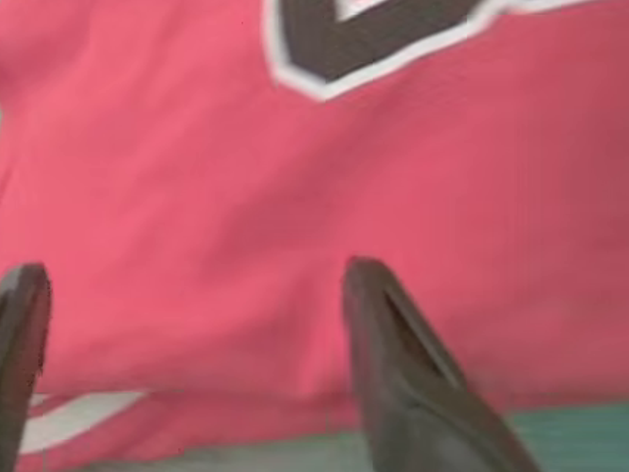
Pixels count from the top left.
I'd like the distance from the camera to point (257, 369).
Point (257, 369) is at a depth of 0.147 m.
How far away does point (371, 232) sit from the point where this was shot?
Point (371, 232) has a depth from the camera of 0.132 m.
camera distance: point (255, 283) less than point (628, 289)? (yes/no)
no
So how far away from us is point (335, 238) in this picture?
The distance from the camera to point (335, 238) is 0.138 m.
